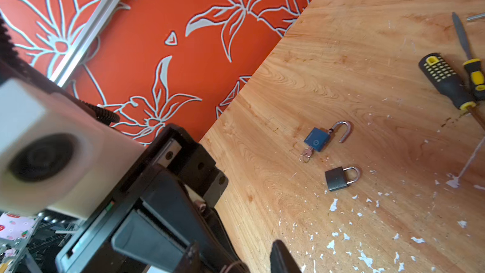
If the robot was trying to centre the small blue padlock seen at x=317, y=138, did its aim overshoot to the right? no
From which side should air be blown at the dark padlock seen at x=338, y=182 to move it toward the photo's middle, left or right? right
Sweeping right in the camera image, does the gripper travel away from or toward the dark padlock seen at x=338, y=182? toward
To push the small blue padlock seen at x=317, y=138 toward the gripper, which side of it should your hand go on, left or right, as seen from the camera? right
